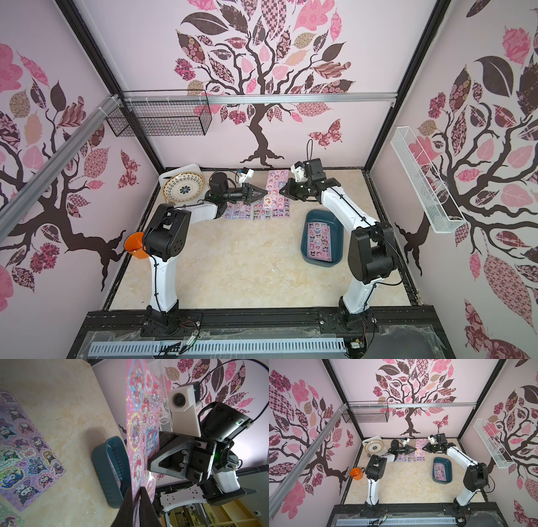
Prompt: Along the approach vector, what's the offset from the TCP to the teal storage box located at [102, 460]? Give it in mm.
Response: 168 millimetres

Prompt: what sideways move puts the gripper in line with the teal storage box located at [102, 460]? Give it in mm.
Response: left by 103 millimetres

